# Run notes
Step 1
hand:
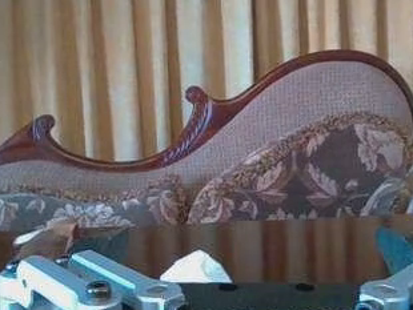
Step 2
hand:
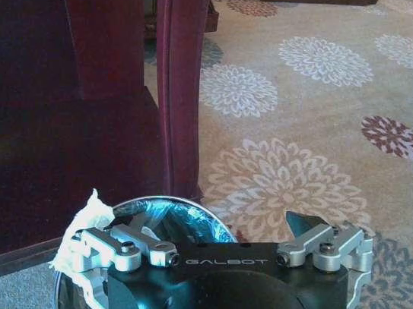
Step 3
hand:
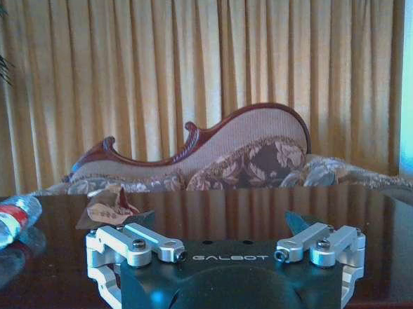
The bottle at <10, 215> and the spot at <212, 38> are two hundred eighteen centimetres apart.
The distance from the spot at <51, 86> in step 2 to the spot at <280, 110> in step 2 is seventy-three centimetres.
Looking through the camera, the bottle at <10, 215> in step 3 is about forty-three centimetres away.
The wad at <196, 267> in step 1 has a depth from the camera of forty-five centimetres.
